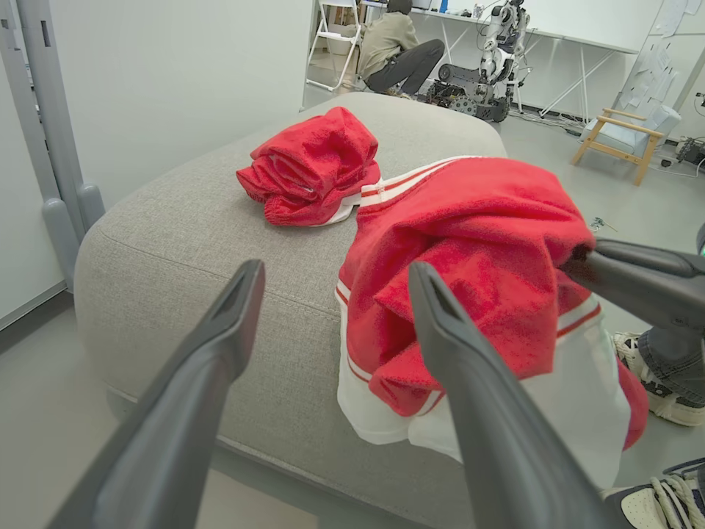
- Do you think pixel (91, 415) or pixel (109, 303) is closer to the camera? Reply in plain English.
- That's pixel (109, 303).
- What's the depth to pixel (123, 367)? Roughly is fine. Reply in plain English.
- I'd estimate 40 centimeters.
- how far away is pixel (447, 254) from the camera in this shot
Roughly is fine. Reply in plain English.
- 16 centimeters from the camera.
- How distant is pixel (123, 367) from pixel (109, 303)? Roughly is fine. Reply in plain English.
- Just about 9 centimeters.
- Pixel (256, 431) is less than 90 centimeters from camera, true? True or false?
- True
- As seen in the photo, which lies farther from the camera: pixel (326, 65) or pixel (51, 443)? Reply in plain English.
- pixel (326, 65)
